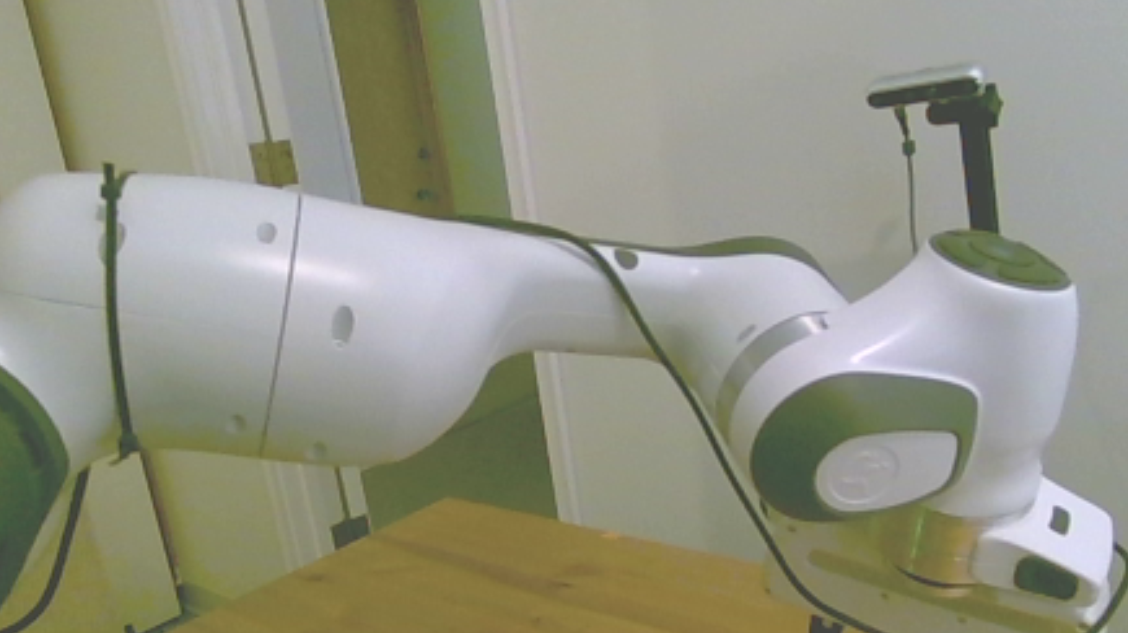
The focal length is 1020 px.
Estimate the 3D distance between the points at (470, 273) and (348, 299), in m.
0.06
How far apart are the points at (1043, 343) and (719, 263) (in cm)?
16.7
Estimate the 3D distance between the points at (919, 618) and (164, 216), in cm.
45.6
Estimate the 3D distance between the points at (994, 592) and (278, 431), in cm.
39.0
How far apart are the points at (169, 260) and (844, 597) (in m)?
0.43
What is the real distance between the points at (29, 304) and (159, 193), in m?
0.06
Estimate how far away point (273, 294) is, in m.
0.37
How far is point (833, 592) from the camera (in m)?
0.61
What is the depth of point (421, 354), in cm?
38.3
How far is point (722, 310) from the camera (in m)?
0.53
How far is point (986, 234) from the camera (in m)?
0.49
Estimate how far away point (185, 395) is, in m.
0.37
